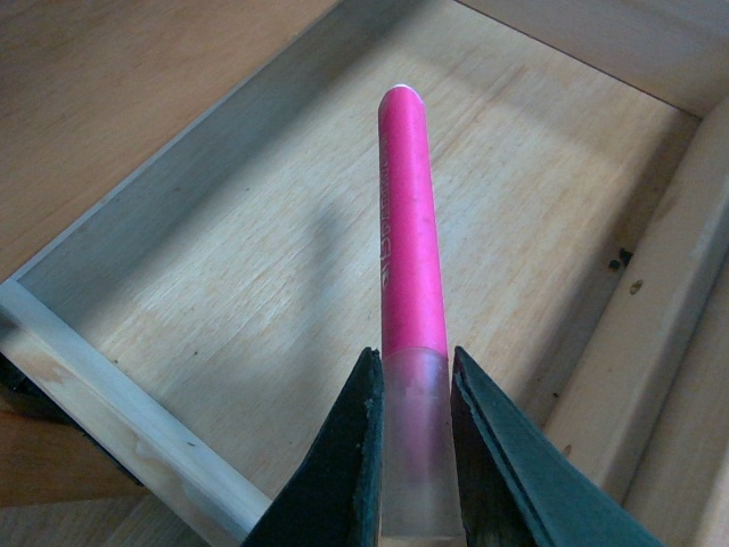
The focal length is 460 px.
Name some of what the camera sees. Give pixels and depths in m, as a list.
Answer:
- marker (409, 215): 0.127 m

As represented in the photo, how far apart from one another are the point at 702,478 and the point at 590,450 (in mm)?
43

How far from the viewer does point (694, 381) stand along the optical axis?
0.475 feet

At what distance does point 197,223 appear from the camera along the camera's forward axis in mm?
259

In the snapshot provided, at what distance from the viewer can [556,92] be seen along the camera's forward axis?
1.025ft

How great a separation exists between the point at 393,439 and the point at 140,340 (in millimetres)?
181

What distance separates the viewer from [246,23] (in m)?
0.136

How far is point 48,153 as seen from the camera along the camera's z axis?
10.8cm

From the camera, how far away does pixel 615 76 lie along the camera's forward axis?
0.318m

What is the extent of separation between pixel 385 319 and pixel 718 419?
9.6cm

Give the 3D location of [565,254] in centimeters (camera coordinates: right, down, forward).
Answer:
(11.6, -1.4, 26.0)

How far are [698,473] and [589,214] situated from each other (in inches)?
7.29

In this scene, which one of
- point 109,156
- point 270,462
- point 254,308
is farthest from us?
point 254,308

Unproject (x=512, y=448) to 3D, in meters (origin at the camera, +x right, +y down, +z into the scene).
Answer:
(0.022, 0.025, 0.068)

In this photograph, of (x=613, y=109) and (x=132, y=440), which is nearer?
(x=132, y=440)

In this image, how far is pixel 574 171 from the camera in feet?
0.934

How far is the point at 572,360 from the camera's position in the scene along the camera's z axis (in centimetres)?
23.3

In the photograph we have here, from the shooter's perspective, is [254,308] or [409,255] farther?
[254,308]
